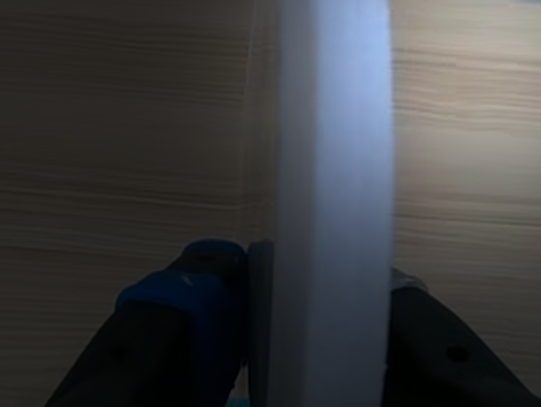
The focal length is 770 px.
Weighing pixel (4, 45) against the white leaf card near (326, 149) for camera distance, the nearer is the white leaf card near (326, 149).
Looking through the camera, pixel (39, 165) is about 331mm away.
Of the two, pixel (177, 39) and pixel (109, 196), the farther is pixel (177, 39).
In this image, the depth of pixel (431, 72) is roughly 429mm.
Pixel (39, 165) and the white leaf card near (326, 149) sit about 267mm from each other.
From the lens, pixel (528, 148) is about 388mm away.
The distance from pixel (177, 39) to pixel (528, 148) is 192mm.
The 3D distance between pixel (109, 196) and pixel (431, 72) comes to 201mm.
